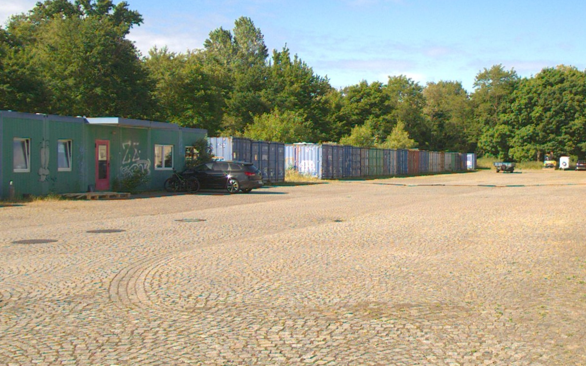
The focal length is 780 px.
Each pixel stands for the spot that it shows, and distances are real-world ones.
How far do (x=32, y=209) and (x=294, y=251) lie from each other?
14399 mm

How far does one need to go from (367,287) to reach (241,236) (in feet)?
25.4

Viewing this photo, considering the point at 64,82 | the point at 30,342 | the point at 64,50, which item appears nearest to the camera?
the point at 30,342

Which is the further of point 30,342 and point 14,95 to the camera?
point 14,95

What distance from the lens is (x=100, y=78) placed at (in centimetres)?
6880

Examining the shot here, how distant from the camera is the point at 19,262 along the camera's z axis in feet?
40.4

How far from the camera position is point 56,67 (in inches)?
2633

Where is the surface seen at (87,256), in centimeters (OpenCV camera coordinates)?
(-340, 115, 1339)

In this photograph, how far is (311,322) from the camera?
7.46 meters

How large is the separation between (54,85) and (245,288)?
4955 cm

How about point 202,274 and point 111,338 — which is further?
point 202,274

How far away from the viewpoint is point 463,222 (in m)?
18.5

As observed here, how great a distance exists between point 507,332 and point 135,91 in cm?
6459

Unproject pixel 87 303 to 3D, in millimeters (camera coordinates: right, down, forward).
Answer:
(-2213, 1242, 8742)

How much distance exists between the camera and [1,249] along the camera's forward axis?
47.7 ft

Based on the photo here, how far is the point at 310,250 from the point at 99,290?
456cm

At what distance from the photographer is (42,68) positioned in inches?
2440

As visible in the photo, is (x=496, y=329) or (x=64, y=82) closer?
(x=496, y=329)

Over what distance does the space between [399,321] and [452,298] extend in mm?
1316

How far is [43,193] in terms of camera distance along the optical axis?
30.0 metres

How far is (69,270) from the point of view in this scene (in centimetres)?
1146

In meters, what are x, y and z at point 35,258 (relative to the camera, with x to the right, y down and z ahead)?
(-4.09, 1.15, 12.97)

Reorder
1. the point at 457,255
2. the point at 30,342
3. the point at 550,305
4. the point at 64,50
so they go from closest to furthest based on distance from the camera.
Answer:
the point at 30,342, the point at 550,305, the point at 457,255, the point at 64,50
